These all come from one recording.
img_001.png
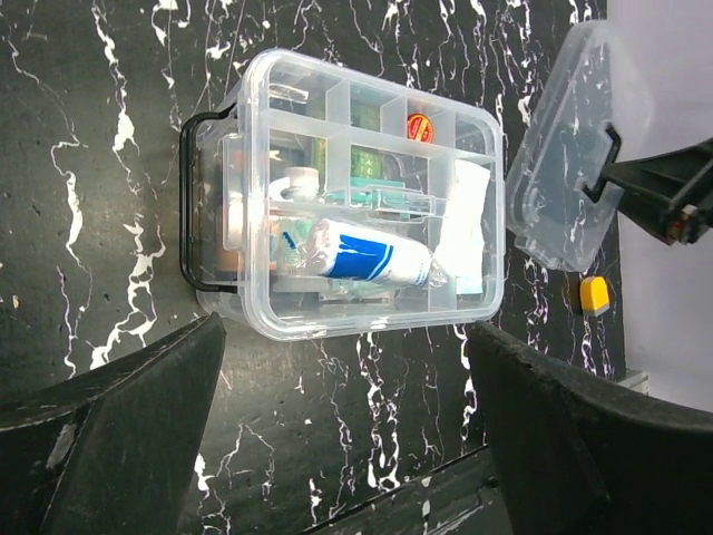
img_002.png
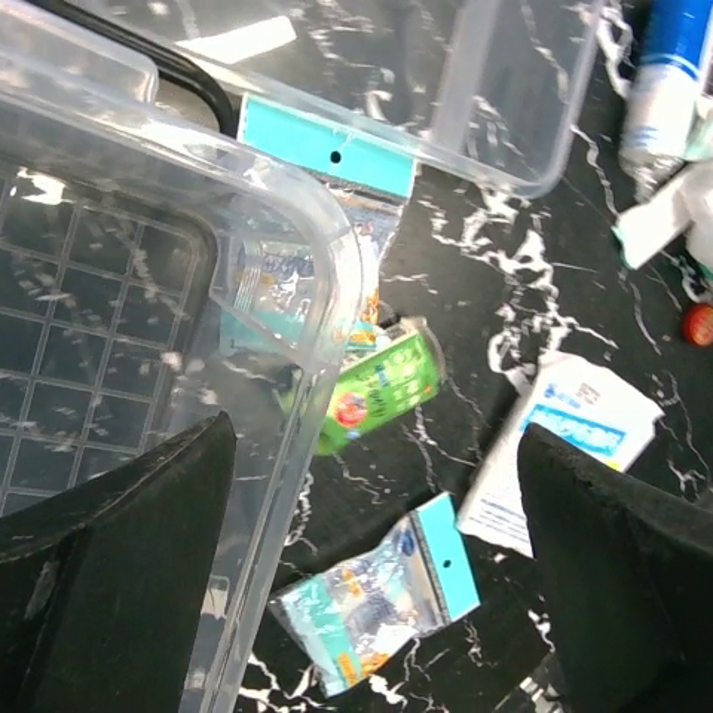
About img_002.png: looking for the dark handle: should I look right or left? left
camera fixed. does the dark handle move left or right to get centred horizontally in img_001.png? right
